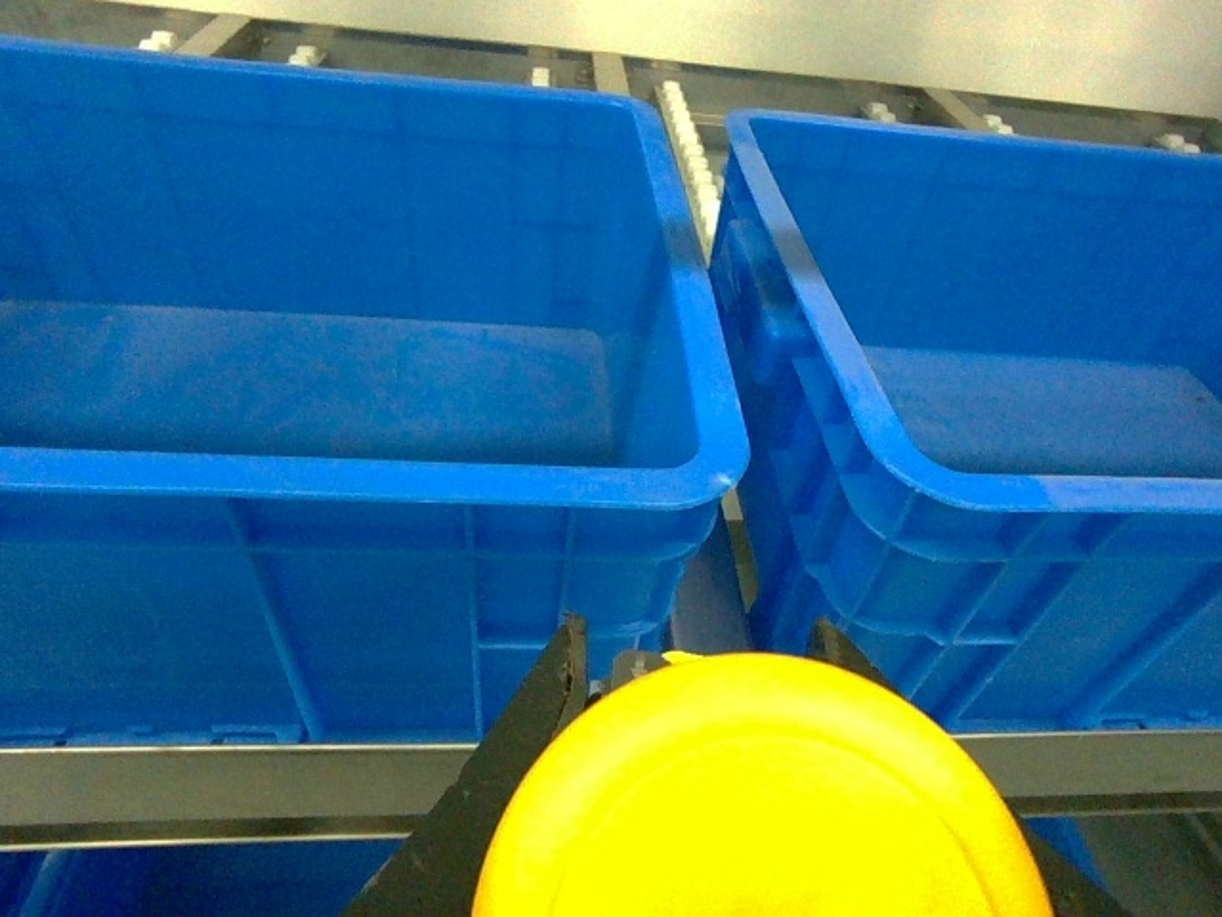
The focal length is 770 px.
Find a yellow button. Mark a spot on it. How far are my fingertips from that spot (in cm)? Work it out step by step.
Where the fingertips would meet: at (698, 652), depth ≈ 10.1 cm
Yellow button: at (764, 805), depth ≈ 6.7 cm
Forward = object depth - fingertip depth = 6.7 - 10.1 = -3.4 cm
Right of the fingertips ≈ 0.3 cm
Down from the fingertips ≈ 0.6 cm
Distance = √(forward² + right² + down²) = √((-3.4)² + 0.3² + 0.6²) = 3.5 cm
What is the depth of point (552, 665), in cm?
8.5
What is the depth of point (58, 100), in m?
0.409
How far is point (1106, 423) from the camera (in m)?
0.549
